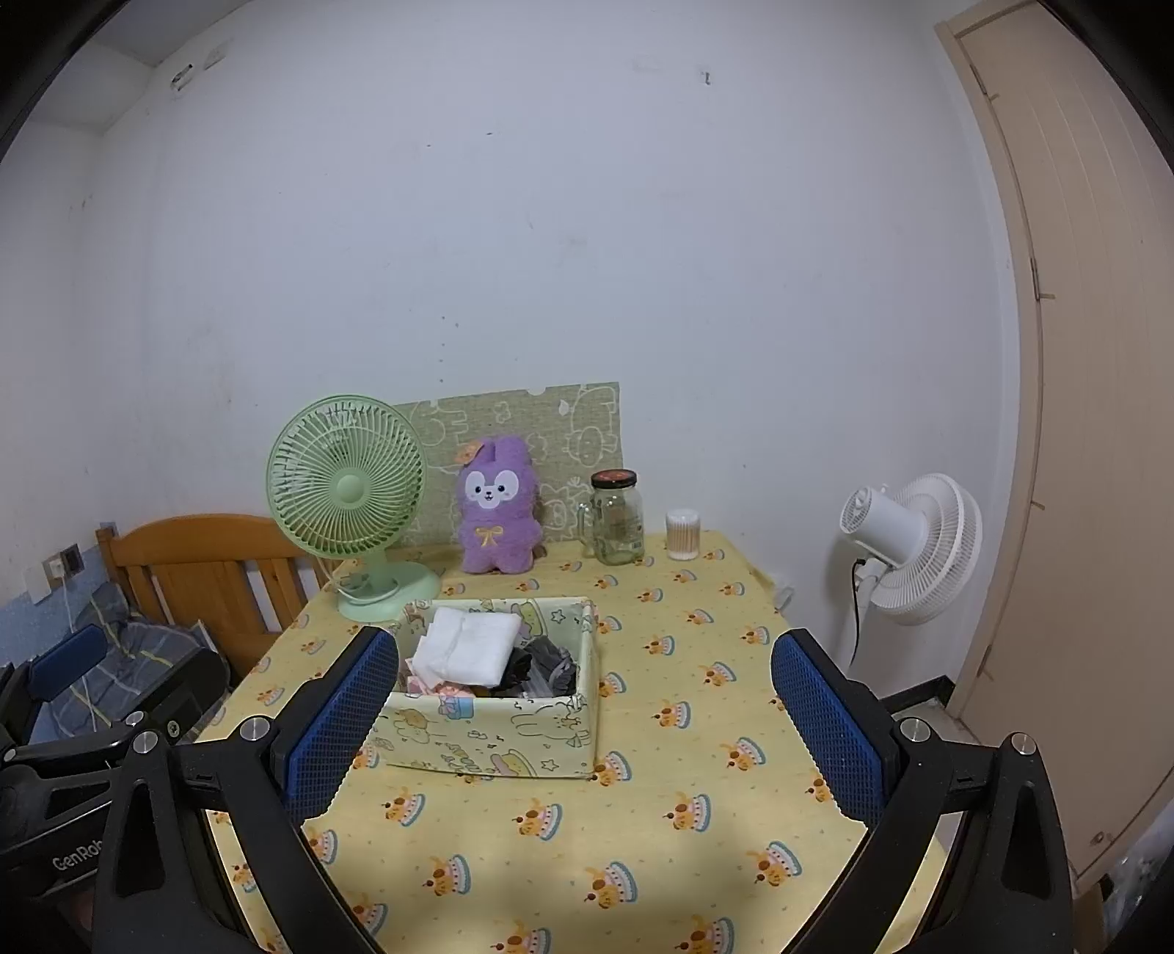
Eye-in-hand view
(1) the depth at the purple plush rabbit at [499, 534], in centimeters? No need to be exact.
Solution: 70 centimeters
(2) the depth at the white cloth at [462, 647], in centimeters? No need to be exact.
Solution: 36 centimeters
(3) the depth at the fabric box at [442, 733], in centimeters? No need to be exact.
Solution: 31 centimeters
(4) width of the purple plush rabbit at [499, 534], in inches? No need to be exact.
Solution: 5 inches
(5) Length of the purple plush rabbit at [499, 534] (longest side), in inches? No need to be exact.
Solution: 9 inches
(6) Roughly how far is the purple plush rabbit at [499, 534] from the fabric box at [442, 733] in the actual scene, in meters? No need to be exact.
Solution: 0.41 meters
